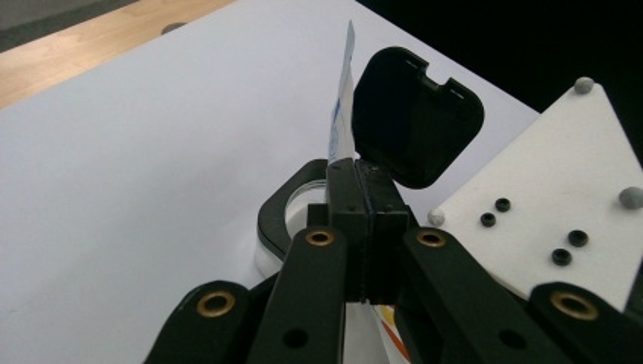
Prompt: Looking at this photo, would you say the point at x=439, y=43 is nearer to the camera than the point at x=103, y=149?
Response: Nope.

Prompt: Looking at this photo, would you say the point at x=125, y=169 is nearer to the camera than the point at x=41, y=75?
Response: Yep.

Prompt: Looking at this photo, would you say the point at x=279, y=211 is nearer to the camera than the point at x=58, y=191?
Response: Yep.

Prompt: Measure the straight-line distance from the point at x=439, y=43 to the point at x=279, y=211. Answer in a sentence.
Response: Between the point at x=439, y=43 and the point at x=279, y=211, the distance is 54.8 cm.

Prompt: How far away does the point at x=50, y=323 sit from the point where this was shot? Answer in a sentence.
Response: From where the picture was taken, the point at x=50, y=323 is about 21.3 cm away.

